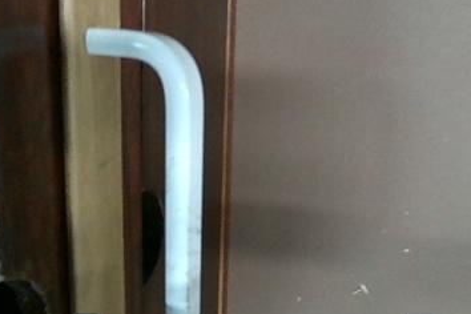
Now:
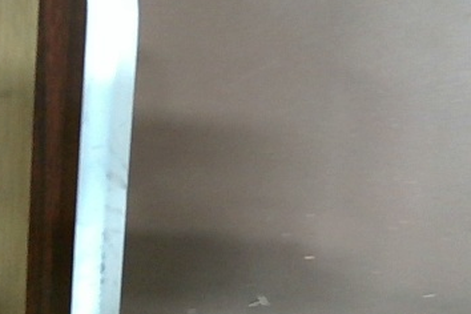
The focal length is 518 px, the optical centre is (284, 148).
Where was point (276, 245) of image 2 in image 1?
[377, 239]
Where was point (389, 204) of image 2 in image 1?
out of view
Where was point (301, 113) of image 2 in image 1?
[400, 120]
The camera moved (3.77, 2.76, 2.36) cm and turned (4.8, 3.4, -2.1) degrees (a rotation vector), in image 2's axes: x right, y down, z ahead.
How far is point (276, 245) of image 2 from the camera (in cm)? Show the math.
Match in image 1: (377, 239)
Lens distortion: small
Without the rotation = (377, 239) rotated by (-4.8, -3.4, 2.1) degrees = (343, 286)
Disparity in x = 343 - 276 = 67 px
Pixels from centre = 343 - 284 = 59 px
Depth = (focal length × move right - pixels from centre × move ahead) / disparity = (518 × 3.77 - 59 × 2.36) / 67 = (1952.86 - 139.24) / 67 = 1813.62 / 67 = 27.1 cm
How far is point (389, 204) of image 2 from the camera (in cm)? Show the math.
Match in image 1: out of view, so can't triangulate
Depth by eye ≈ 25.9 cm
